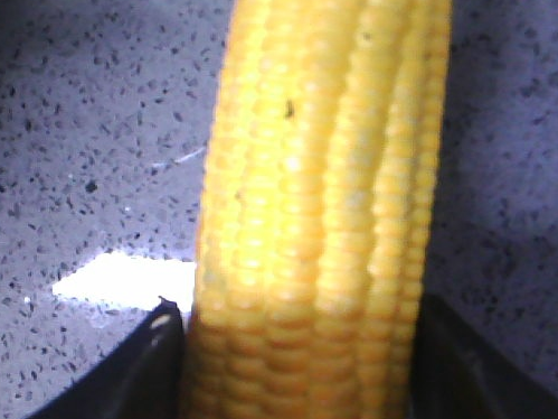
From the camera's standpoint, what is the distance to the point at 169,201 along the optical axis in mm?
151

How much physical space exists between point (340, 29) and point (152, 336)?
0.206ft

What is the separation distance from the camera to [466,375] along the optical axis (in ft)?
0.275

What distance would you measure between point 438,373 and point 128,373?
0.157 feet

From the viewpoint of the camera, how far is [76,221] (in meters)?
0.156

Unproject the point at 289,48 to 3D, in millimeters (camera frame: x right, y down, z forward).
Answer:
(2, -28, 95)

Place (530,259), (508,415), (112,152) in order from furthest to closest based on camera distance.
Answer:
(112,152) → (530,259) → (508,415)

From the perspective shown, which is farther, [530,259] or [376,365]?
[530,259]

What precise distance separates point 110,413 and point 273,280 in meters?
0.032

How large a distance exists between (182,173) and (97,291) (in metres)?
0.041

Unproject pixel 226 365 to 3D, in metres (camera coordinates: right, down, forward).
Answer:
(-0.009, 0.027, 0.098)

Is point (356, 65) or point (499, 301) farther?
point (499, 301)

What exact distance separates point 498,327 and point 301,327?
6.5 centimetres

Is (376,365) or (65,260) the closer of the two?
(376,365)

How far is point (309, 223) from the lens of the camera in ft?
0.306

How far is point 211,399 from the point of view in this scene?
99 millimetres

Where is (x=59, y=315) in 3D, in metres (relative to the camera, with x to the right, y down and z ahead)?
(-0.061, 0.030, 0.158)

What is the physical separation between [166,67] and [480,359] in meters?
0.109

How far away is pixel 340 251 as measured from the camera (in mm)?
93

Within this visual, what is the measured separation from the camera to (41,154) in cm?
15.8

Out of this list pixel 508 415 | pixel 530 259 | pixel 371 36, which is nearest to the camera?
pixel 508 415

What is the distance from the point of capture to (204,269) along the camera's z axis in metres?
0.103

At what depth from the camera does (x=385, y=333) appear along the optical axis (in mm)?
95
